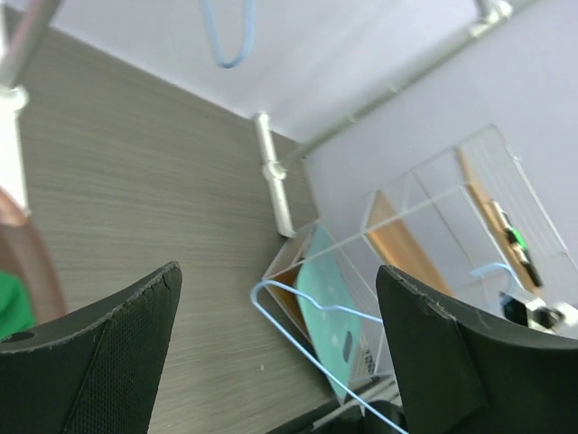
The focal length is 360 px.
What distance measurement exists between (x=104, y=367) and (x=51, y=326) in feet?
0.05

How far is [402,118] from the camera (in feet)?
3.28

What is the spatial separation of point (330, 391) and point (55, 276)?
0.55 meters

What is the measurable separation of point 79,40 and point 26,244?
0.45 metres

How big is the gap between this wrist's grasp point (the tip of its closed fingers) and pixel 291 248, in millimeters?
623

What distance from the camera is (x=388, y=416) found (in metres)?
0.60

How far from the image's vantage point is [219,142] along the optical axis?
0.81 meters

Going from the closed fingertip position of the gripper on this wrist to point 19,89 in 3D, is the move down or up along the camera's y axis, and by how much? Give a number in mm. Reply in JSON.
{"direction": "up", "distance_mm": 191}

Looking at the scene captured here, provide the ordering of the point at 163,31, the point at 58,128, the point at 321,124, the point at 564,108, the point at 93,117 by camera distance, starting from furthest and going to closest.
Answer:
the point at 321,124 > the point at 564,108 > the point at 163,31 > the point at 93,117 > the point at 58,128

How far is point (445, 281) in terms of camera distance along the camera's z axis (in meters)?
0.80

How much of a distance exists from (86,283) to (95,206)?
4.62 inches

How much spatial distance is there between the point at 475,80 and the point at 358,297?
624 mm

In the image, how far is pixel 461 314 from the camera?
85 millimetres

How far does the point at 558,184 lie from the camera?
76.8cm

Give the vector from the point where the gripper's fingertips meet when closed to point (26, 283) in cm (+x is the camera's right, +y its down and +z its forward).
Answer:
(-25.6, 4.5, 19.7)

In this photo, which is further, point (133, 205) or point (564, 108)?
point (564, 108)

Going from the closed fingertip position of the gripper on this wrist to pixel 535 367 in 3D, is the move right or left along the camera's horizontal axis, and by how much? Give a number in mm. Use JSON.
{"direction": "right", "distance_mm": 41}

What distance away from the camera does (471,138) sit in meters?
0.87

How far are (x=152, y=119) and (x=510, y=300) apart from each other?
25.89 inches

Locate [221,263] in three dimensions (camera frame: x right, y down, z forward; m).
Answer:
(-0.125, 0.082, 0.653)

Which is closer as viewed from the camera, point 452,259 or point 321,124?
point 452,259

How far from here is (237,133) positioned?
2.898 feet

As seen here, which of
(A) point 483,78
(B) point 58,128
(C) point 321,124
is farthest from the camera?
(C) point 321,124

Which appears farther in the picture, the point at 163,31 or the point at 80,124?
the point at 163,31

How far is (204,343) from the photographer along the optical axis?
0.55m

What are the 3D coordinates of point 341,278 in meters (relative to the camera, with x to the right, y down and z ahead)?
(0.130, 0.147, 0.884)

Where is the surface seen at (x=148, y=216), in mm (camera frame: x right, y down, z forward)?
(-230, -4, 577)
